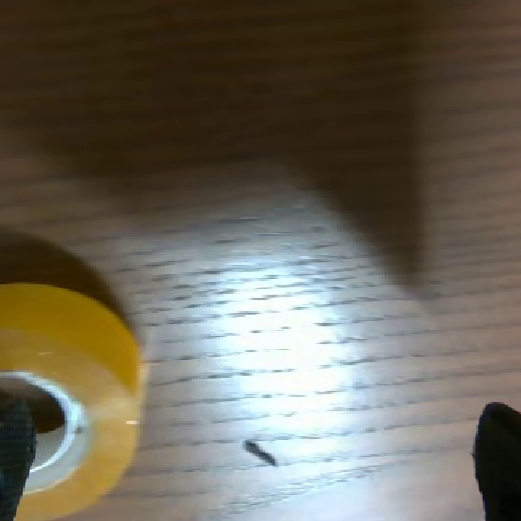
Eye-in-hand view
the tape roll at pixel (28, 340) offset from fingertips: Left: 4cm, up: 2cm and forward: 0cm.
